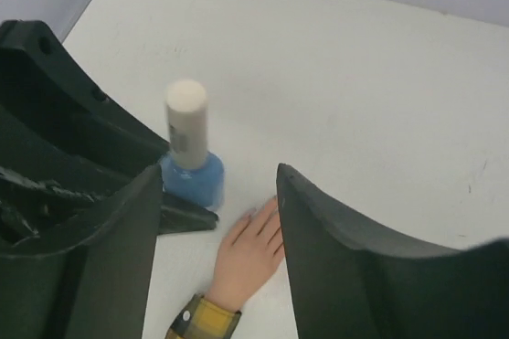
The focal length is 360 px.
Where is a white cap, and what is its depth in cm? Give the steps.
Location: (185, 93)
Endpoints: (168, 125), (206, 124)
Size in the image = √((206 - 168)² + (125 - 124)²) = 38 px
True size ≈ 1.4 cm
Distance = focal length × true size / size in the image = 360 × 1.4 / 38 = 13.3 cm
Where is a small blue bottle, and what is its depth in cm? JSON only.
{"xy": [194, 173], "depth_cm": 15.5}
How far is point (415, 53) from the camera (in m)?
0.590
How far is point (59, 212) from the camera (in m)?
0.148
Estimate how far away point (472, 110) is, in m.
0.539
